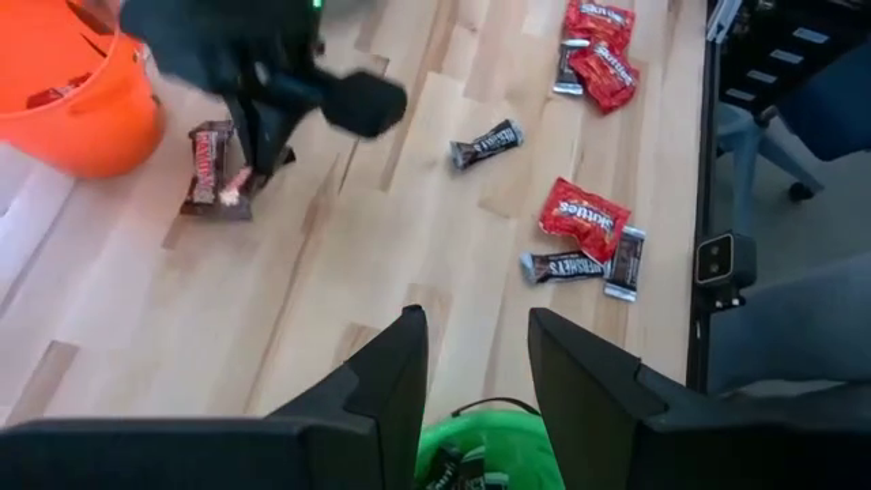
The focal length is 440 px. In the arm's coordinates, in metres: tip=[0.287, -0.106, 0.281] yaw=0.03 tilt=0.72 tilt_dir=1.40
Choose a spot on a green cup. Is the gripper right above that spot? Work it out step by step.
Green cup: pixel (479, 449)
Where the gripper would land: (394, 387)
Gap right in the image ≈ 0.062 m
Gap up in the image ≈ -0.047 m
Image right, in the arm's axes = (cos(yaw), sin(yaw)) = (cos(0.03), sin(0.03)) = (1.000, 0.030)
Image up, in the arm's axes = (-sin(yaw), cos(yaw)) = (-0.030, 1.000)
Move = gap right × image right + gap up × image up = 0.062 × (1.000, 0.030) + (-0.047) × (-0.030, 1.000) = (0.063, -0.045) m
Goal = tip + move = (0.287, -0.106) + (0.063, -0.045) = (0.350, -0.151) m
Length of the move = √(0.063² + (-0.045)²) = 0.077 m
Lined up (within 0.02 m)? 0.077 ≥ 0.02, so no
